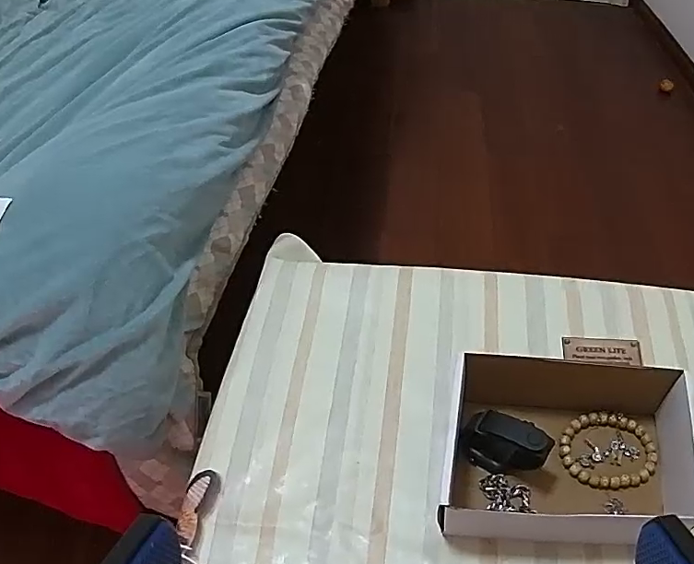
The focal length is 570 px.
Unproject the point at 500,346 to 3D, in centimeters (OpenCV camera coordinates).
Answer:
(13.6, 5.6, 48.6)

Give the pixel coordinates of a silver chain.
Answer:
(508, 496)

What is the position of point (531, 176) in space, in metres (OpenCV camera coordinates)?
(0.446, -0.268, 1.326)

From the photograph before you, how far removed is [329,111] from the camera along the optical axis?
1617 mm

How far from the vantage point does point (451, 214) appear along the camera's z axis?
1.261 meters

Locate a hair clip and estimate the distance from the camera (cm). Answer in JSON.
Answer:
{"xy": [196, 514], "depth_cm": 41.8}

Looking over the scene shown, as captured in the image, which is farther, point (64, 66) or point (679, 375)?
point (64, 66)

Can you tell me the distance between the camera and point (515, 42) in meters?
1.835

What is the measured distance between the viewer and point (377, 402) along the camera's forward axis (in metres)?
0.466

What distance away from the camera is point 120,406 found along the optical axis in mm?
451

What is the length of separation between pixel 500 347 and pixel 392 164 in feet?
3.258

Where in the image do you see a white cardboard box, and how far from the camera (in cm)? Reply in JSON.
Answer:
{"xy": [572, 525], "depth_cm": 32.5}

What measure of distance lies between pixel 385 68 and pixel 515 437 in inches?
63.58

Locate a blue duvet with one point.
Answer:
[33, 145]

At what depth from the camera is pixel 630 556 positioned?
344 mm

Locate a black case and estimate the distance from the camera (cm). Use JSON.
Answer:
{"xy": [508, 440], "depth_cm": 37.1}

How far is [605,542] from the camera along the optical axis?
0.347 meters

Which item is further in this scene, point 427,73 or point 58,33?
point 427,73

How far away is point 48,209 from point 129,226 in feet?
0.272

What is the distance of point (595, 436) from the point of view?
414 mm

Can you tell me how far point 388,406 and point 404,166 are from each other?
1023 mm

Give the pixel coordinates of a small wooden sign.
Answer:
(602, 350)
